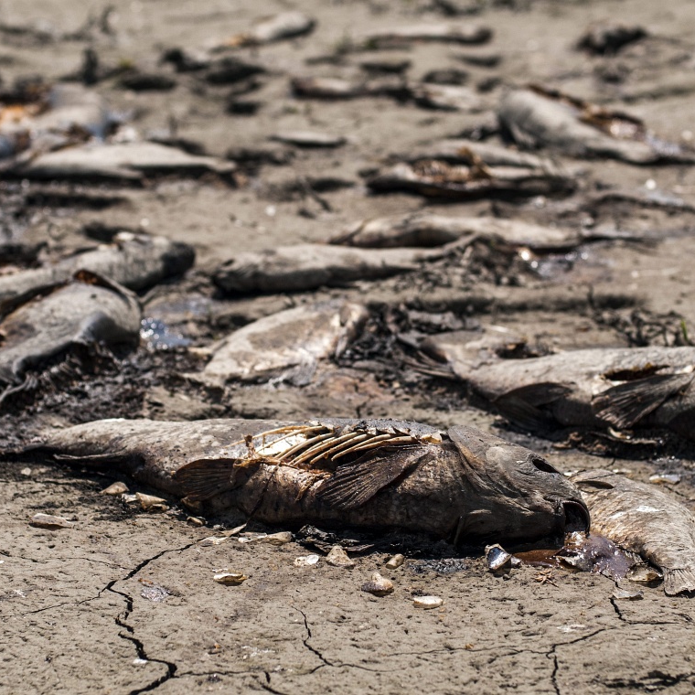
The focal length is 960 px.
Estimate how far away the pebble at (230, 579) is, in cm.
347.3
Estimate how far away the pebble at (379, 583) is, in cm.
339.8
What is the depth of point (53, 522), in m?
3.90
